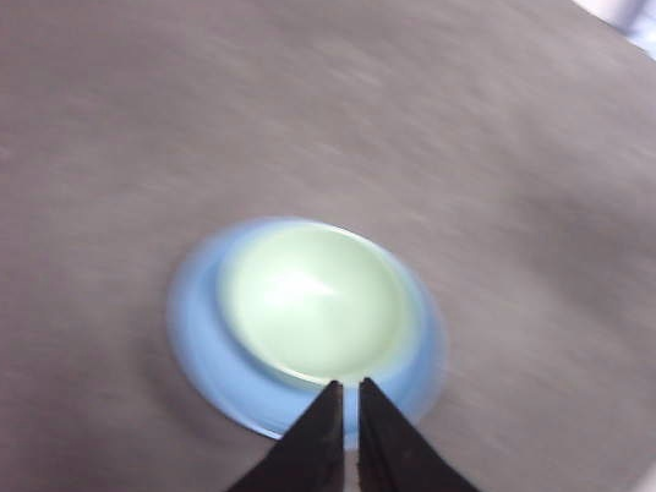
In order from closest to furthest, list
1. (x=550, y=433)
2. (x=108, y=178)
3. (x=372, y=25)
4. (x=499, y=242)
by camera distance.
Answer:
1. (x=550, y=433)
2. (x=108, y=178)
3. (x=499, y=242)
4. (x=372, y=25)

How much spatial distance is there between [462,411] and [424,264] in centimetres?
14.6

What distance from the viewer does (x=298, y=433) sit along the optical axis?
9.5 cm

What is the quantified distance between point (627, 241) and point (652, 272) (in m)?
0.043

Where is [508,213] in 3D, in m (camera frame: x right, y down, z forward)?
(0.195, -0.035, 0.593)

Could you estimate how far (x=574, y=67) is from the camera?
33.56 inches

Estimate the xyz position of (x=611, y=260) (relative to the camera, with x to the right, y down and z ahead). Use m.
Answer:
(0.299, 0.015, 0.576)

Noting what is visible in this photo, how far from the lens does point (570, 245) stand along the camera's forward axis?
1.902ft

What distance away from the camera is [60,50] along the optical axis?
625 millimetres

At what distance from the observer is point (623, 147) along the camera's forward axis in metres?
0.729

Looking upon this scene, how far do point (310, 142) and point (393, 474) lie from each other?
547 millimetres

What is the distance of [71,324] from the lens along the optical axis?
0.415 m

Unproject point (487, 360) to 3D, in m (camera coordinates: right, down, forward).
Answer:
(0.135, 0.097, 0.462)

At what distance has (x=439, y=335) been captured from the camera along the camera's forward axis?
469 millimetres

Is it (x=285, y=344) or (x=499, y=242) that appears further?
(x=499, y=242)

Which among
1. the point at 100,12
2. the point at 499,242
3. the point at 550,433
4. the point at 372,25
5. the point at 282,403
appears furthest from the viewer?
the point at 372,25

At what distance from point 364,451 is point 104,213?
441 millimetres

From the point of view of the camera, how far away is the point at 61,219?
0.477m

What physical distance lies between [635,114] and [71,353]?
78.7 cm

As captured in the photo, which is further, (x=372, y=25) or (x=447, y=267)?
(x=372, y=25)

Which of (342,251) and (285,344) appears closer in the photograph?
(285,344)

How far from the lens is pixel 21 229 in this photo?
462 mm

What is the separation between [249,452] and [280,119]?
1.226 ft
